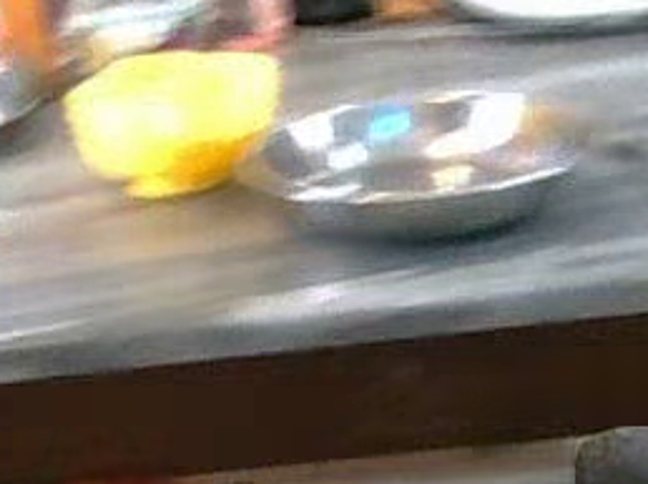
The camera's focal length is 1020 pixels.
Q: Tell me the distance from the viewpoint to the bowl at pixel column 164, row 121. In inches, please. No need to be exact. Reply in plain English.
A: 20 inches.
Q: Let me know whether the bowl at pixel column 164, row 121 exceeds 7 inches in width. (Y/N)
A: N
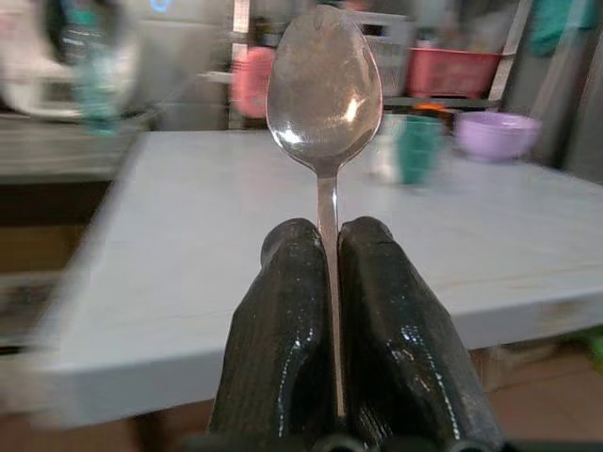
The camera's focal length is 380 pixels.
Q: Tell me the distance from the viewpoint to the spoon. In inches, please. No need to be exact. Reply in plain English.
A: 5 inches.
